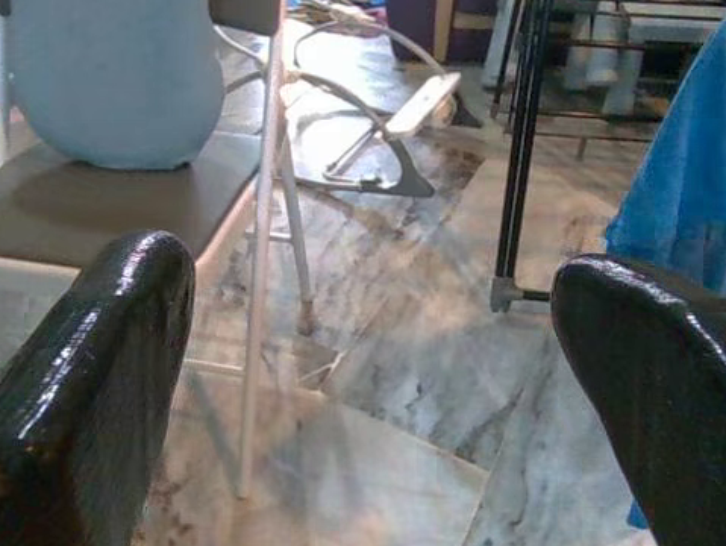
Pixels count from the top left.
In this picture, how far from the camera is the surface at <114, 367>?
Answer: 68 millimeters
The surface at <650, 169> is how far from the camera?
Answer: 422 millimeters
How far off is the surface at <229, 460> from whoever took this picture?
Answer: 932 millimeters
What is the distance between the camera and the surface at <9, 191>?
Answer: 770 millimeters
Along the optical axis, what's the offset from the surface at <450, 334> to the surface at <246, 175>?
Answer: -314 millimeters
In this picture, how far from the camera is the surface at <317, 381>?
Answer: 1041 millimeters
